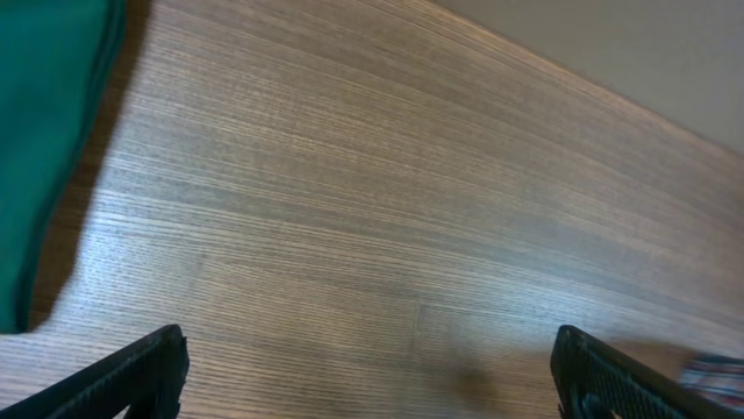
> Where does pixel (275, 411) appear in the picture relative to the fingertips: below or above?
below
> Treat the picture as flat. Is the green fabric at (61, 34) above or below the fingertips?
above
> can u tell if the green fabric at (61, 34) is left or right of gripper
left
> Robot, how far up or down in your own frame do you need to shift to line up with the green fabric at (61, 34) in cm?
6.9 up
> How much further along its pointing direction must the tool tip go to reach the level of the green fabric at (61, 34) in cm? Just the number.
16.2
